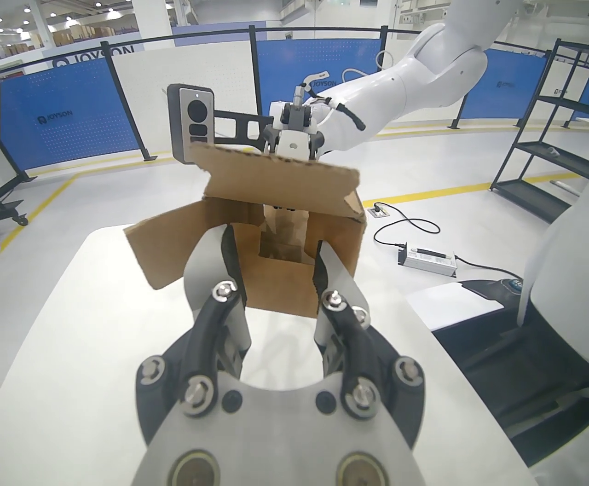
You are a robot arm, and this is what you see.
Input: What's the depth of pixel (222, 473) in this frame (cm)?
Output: Estimated at 4.5 centimeters.
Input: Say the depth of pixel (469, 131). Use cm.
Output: It's about 296.5 centimeters away.
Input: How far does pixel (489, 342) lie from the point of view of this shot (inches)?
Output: Roughly 22.0 inches.
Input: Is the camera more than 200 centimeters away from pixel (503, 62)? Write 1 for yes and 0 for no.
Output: 1
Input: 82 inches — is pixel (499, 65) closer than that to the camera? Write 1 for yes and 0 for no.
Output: 0
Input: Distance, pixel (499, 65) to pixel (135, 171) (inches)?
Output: The distance is about 193.9 inches.
